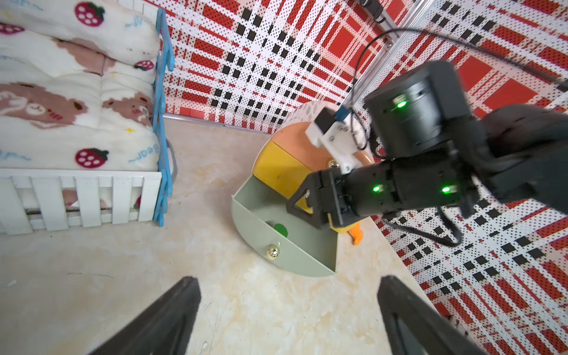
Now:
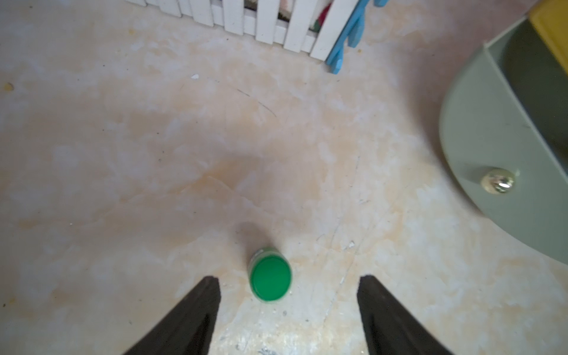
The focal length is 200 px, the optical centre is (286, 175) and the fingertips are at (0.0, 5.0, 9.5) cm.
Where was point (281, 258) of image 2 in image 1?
out of view
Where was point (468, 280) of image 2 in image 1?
[296, 316]
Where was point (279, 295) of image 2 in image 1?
out of view
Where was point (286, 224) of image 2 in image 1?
out of view
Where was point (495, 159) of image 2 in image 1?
[267, 241]
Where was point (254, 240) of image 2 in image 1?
out of view
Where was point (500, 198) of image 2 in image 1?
[278, 259]
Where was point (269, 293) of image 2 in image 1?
out of view
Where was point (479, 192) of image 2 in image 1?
[272, 260]
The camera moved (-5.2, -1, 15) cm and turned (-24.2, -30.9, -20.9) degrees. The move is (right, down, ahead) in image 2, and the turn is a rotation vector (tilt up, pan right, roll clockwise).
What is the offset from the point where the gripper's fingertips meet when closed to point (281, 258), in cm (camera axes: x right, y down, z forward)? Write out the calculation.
In image 1: out of view, so can't triangulate
Estimated depth ≈ 15.5 cm
Right of the camera ≈ -0.4 cm
Down from the camera ≈ 6.1 cm
Offset = (right, down, depth) - fingertips = (-0.4, 6.1, 15.5) - (0.0, 5.0, 9.5) = (-0.4, 1.1, 6.0) cm
Between the fingers? no
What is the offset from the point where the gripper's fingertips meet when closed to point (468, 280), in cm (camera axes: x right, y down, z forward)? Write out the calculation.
In image 1: (296, 316)
Lens distortion: small
With the camera's turn undone = (296, 316) rotated by (24.2, 30.9, 20.9) degrees = (367, 236)
Shift in x = 367 - 468 = -101 px
Pixels from centre = 367 - 286 = 81 px
Depth = (focal length × move right - pixels from centre × move ahead) / shift = (200 × (-5.2) - 81 × 15) / (-101) = (-1040 - 1215) / (-101) = -2255 / (-101) = 22.3 cm
Right of the camera ≈ 20.3 cm
Down from the camera ≈ 11.1 cm
Offset = (right, down, depth) - fingertips = (20.3, 11.1, 22.3) - (0.0, 5.0, 9.5) = (20.3, 6.1, 12.8) cm
Between the fingers? no
